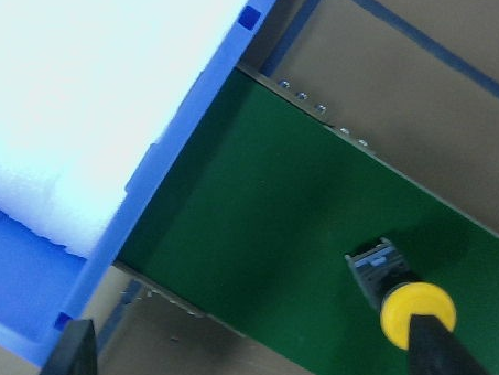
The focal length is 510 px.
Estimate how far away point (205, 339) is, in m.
0.422
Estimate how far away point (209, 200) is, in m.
0.334
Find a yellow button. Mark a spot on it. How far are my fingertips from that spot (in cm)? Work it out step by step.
Where the fingertips would meet: at (247, 329), depth ≈ 16.0 cm
Yellow button: at (416, 298), depth ≈ 28.7 cm
Ahead = object depth − fingertip depth = 28.7 − 16.0 = 12.7 cm
Right of the fingertips ≈ 10.5 cm
Down from the fingertips ≈ 2.8 cm
Distance = √(ahead² + right² + down²) = √(12.7² + 10.5² + 2.8²) = 16.7 cm
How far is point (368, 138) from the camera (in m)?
0.401
